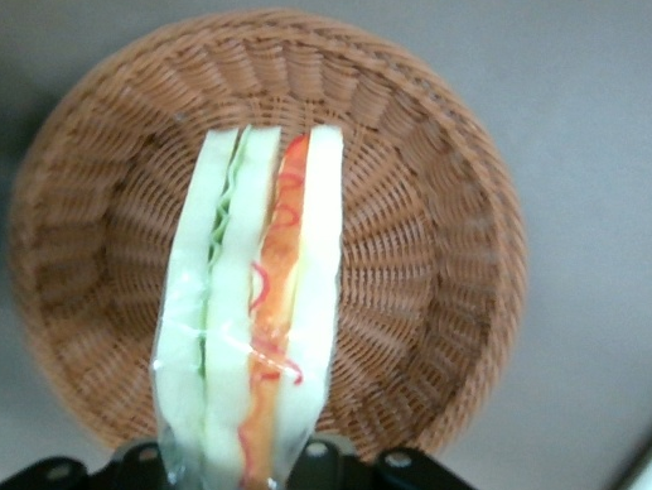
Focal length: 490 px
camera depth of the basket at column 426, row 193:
306 mm
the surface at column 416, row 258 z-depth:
317 mm
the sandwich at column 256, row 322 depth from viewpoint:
114 mm
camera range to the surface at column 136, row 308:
324 mm
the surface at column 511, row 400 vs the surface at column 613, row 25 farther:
The surface at column 511, row 400
